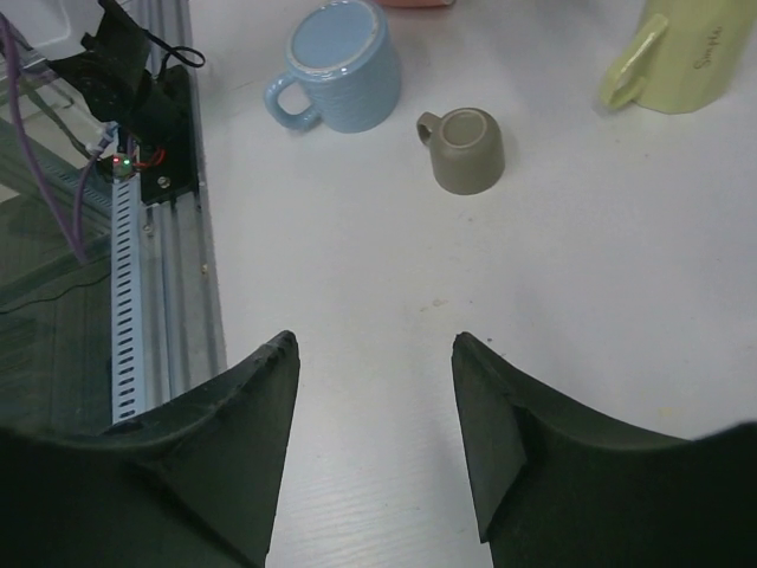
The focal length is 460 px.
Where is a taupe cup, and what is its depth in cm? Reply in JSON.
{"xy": [464, 141], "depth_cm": 38.1}
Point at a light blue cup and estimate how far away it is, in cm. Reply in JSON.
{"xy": [343, 62], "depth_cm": 40.4}
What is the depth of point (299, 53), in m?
0.423
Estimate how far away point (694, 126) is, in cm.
38.7
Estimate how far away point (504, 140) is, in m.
0.431
